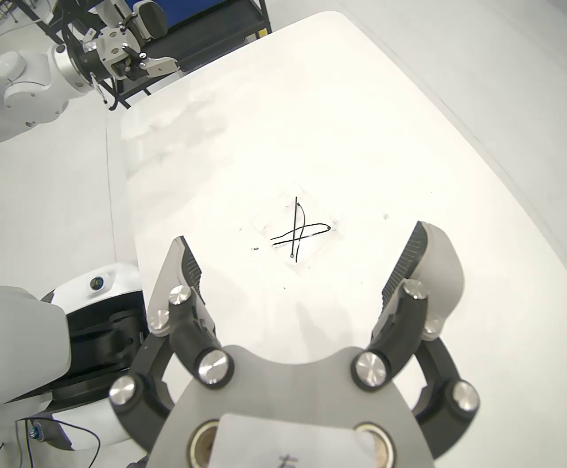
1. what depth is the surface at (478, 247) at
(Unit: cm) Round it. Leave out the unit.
28
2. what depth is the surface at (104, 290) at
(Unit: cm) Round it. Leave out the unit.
70
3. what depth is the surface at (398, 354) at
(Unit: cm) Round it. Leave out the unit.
6
